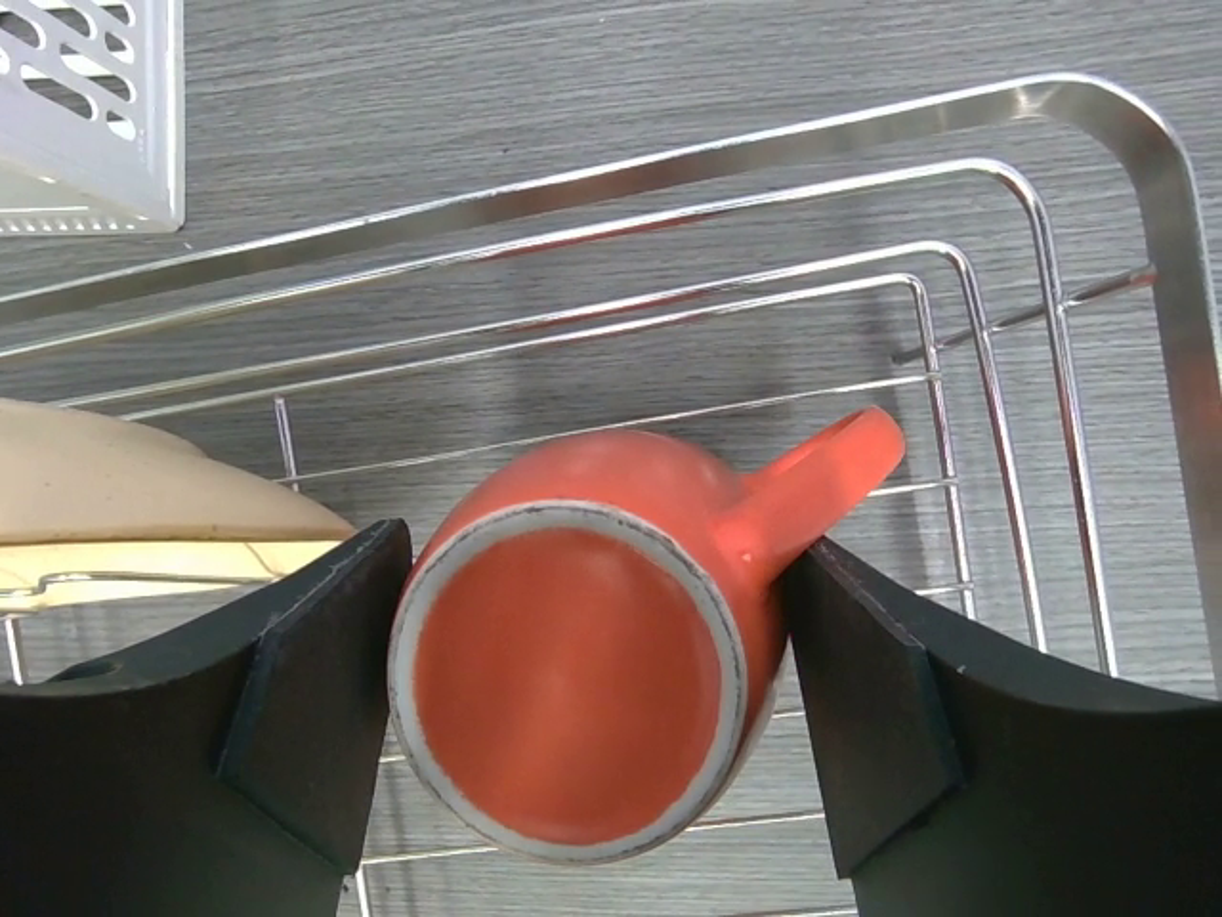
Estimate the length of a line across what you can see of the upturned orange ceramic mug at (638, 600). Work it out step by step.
True size ≈ 5.9 cm
Endpoints: (454, 507), (776, 671)
Size in pixels = √((776 − 454)² + (671 − 507)²) = 361 px
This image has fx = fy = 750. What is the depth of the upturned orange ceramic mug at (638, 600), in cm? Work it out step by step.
Distance = focal length × true size ÷ size in pixels = 750 × 5.9 ÷ 361 = 12.3 cm
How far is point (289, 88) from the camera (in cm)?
25.1
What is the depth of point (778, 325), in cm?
23.4
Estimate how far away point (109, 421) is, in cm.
13.6
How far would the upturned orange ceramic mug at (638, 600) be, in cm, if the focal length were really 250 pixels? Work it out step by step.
Distance = focal length × true size ÷ size in pixels = 250 × 5.9 ÷ 361 = 4.1 cm
